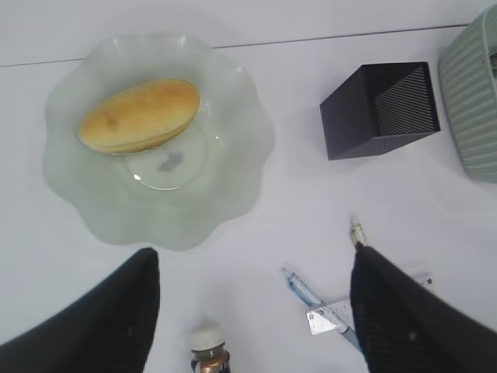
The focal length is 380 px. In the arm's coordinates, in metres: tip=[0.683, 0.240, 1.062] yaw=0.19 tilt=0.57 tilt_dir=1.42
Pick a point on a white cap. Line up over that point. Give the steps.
White cap: pixel (206, 337)
Going straight down, the gripper lands at: (197, 249)
Offset right in the picture ≈ 0.012 m
Offset up in the picture ≈ -0.082 m
Picture right, in the arm's axes = (cos(yaw), sin(yaw)) = (cos(0.19), sin(0.19)) = (0.982, 0.189)
Picture up, in the arm's axes = (-sin(yaw), cos(yaw)) = (-0.189, 0.982)
Move = offset right × picture right + offset up × picture up = 0.012 × (0.982, 0.189) + (-0.082) × (-0.189, 0.982) = (0.027, -0.078) m
Goal = tip + move = (0.683, 0.240) + (0.027, -0.078) = (0.710, 0.162) m
Length of the move = √(0.027² + (-0.078)²) = 0.083 m
Lined up before the move (within 0.02 m)? 0.083 ≥ 0.02, so no
